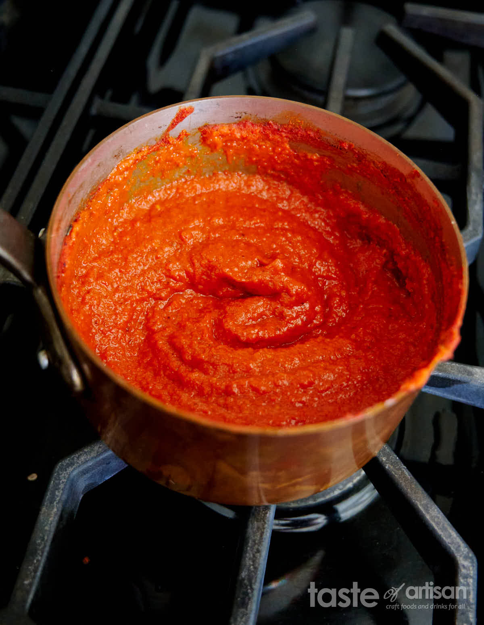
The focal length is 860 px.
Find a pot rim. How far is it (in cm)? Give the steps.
Location: (267, 430)
Opposite edges: (45, 261), (457, 339)
Span in the image = √((457 - 45)² + (339 - 261)²) = 419 px
Physical span ≈ 17.1 cm
Depth = focal length · physical span / span in the image = 860 · 17.1 / 419 = 35.1 cm
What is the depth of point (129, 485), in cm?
45.4
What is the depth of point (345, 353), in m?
0.444
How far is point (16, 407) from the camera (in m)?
0.476
